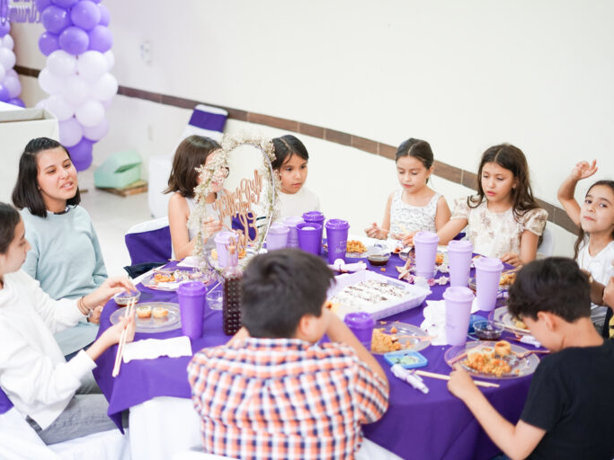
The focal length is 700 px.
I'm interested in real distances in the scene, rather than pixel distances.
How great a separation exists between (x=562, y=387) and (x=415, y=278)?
913 millimetres

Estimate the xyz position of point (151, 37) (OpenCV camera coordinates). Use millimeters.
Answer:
(-1553, -1925, 6944)

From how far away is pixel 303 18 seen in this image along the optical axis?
5301 millimetres

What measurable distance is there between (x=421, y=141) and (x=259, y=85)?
2659 millimetres

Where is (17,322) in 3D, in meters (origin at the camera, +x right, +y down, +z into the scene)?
(-0.88, 0.28, 2.13)

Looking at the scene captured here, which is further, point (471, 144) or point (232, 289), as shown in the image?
point (471, 144)

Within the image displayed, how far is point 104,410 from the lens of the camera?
226 cm

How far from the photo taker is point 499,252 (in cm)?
335

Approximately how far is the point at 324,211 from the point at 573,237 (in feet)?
7.92

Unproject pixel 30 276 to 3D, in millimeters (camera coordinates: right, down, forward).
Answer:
(-1027, 172, 2580)

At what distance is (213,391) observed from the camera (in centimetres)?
162

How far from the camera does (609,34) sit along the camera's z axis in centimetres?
320

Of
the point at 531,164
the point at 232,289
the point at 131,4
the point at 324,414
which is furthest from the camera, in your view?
the point at 131,4

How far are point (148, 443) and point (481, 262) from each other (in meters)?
1.21

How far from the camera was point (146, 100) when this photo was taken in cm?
725

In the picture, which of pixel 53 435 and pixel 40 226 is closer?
pixel 53 435

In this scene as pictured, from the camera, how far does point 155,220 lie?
3.24 metres

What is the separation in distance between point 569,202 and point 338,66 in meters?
2.30

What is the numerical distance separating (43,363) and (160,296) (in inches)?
20.7

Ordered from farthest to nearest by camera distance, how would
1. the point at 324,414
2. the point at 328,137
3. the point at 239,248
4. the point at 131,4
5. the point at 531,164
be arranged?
the point at 131,4 > the point at 328,137 > the point at 531,164 > the point at 239,248 > the point at 324,414

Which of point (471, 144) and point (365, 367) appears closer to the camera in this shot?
point (365, 367)

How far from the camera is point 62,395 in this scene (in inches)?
82.0

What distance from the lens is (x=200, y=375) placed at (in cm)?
167
